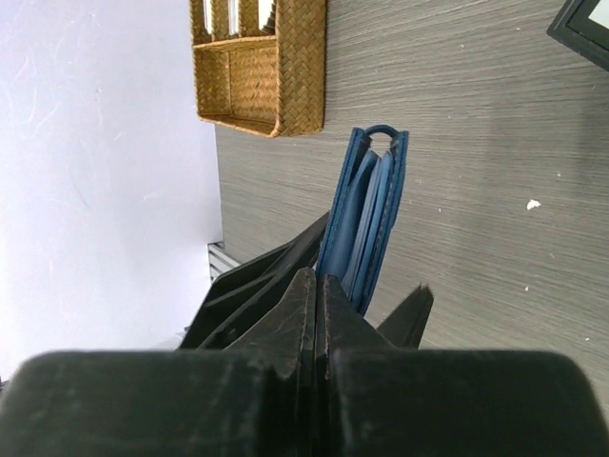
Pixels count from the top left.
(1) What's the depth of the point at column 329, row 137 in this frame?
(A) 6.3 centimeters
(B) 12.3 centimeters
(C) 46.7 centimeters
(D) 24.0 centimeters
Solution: (C)
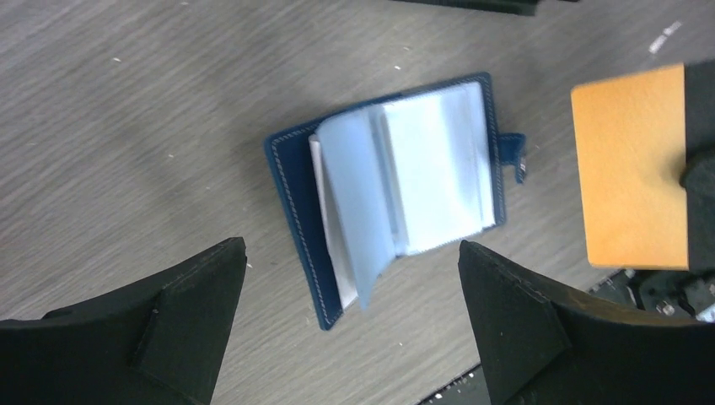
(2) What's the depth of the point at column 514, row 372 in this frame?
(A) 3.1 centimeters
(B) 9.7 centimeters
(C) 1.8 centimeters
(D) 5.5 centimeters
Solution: (B)
